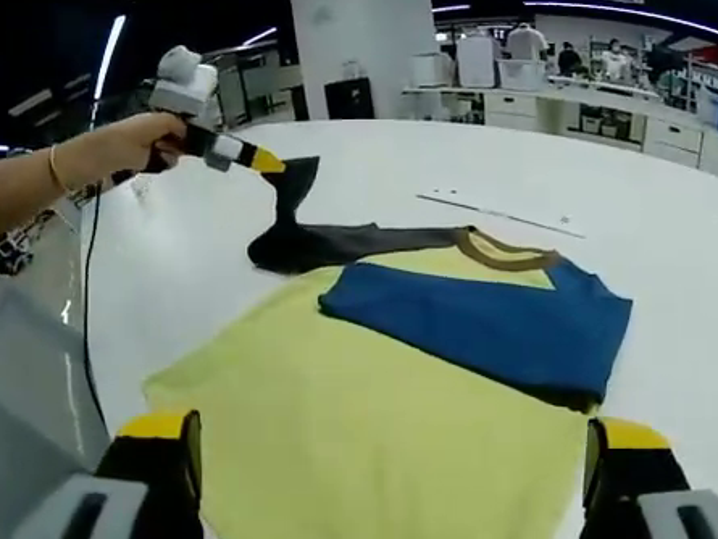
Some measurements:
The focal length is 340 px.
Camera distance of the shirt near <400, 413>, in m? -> roughly 0.240 m
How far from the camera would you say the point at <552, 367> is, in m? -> roughly 0.234 m
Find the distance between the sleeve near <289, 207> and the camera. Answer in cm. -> roughly 40.4 cm
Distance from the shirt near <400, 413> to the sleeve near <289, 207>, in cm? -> roughly 27.2 cm
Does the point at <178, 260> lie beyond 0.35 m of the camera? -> yes
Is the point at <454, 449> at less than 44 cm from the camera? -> yes
